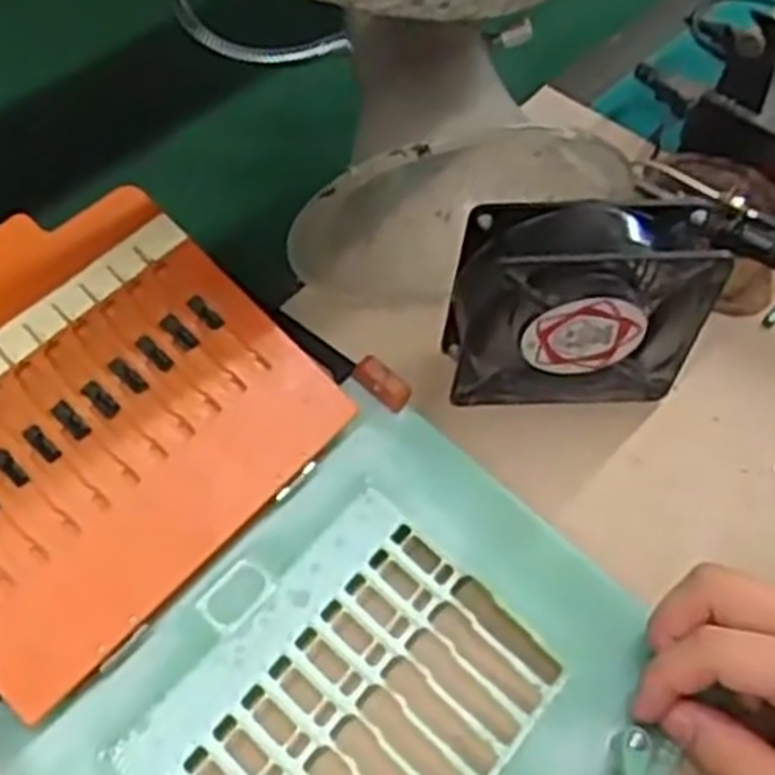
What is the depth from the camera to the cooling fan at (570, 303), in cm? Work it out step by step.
Edges: (449, 303), (717, 303)
Physical size across the line of sight ≈ 13.8 cm
Size in the image = 717 − 449 = 268 px
Focal length ≈ 1000 px
Depth = focal length × physical size ÷ size in the image = 1000 × 13.8 ÷ 268 = 51.5 cm
